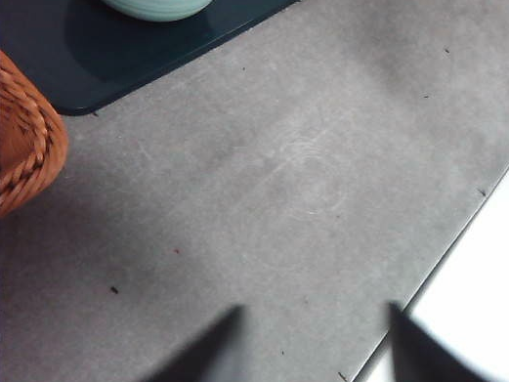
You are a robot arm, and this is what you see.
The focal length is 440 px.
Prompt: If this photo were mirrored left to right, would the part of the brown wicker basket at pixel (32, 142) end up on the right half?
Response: yes

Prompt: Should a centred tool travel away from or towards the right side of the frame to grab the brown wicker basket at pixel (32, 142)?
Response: away from

